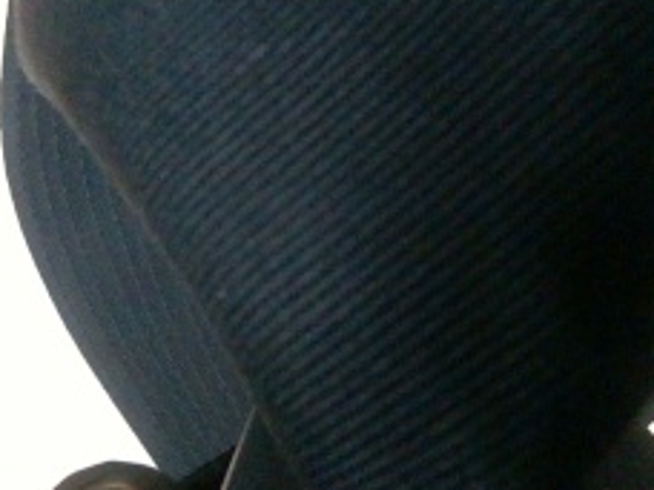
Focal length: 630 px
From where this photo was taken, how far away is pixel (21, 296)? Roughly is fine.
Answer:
approx. 8 inches
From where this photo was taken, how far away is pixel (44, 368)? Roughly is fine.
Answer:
approx. 9 inches
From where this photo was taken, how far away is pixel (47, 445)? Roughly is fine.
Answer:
approx. 9 inches
